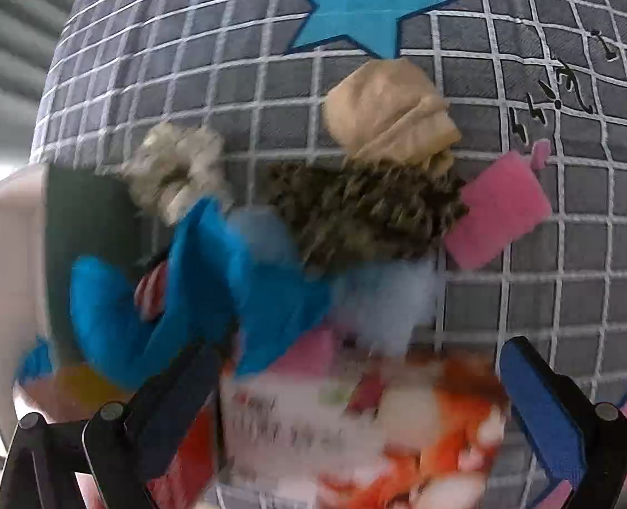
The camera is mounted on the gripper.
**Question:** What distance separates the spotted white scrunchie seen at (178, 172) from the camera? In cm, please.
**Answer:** 21.1

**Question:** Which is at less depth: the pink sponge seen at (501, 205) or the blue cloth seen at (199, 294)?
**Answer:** blue cloth

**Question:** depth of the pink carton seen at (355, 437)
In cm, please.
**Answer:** 15.4

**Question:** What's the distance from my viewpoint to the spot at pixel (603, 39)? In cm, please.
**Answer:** 15.8

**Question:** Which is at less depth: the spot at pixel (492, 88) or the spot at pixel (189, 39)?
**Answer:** spot at pixel (492, 88)

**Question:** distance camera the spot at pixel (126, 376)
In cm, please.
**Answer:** 14.4

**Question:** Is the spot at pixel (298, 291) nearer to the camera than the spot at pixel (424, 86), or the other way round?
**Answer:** spot at pixel (298, 291)

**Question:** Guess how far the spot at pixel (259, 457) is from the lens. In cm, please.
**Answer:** 17.0

